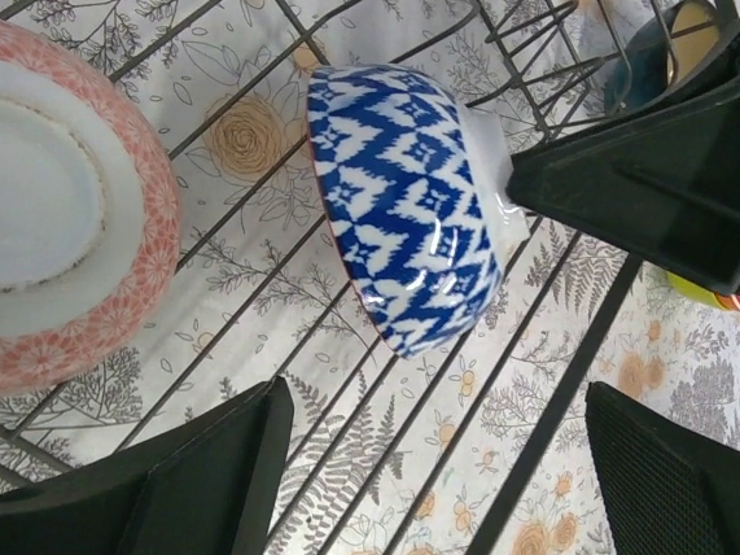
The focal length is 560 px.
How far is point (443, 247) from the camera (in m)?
0.168
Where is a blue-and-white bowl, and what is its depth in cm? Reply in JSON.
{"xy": [410, 154], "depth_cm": 16.3}
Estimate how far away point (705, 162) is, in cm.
17.9
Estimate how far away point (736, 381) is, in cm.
63.4
